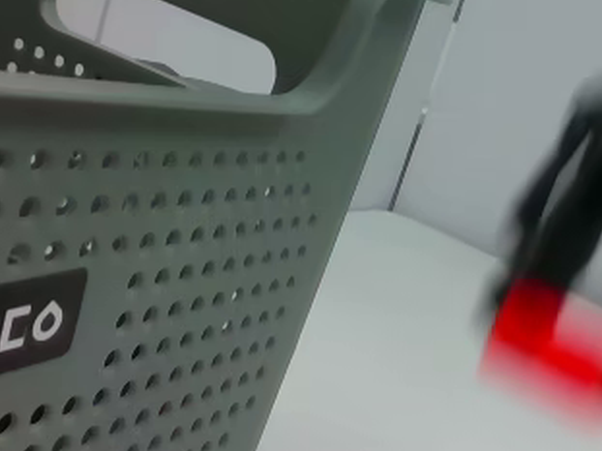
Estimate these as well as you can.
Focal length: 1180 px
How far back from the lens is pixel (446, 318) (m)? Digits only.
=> 0.733
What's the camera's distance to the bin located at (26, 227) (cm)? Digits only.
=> 24.4
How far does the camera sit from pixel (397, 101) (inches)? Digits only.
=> 36.2
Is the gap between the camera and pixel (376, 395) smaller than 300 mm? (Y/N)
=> N.
